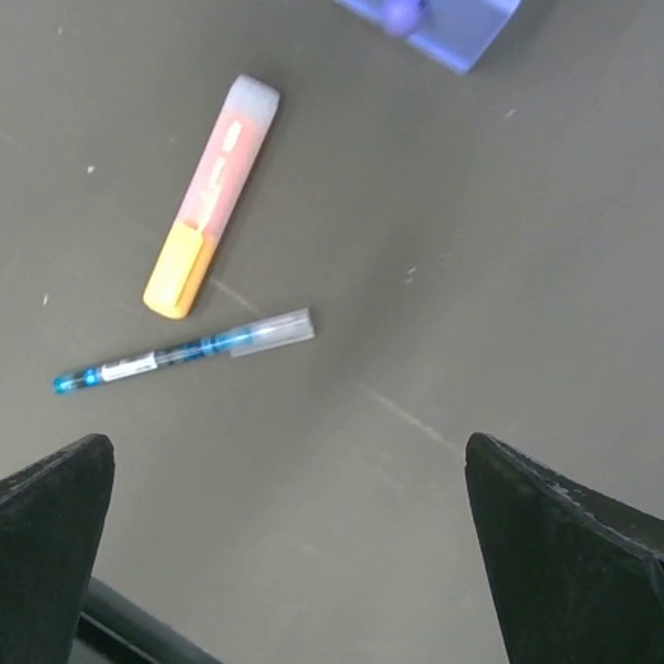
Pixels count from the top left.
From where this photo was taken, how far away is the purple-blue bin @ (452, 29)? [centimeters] 24 cm
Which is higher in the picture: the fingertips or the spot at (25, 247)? The spot at (25, 247)
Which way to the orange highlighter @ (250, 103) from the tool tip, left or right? Left
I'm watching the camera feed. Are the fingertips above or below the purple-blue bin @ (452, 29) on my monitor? Below
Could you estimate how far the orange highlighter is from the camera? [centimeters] 27 cm
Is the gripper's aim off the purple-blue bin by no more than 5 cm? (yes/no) No
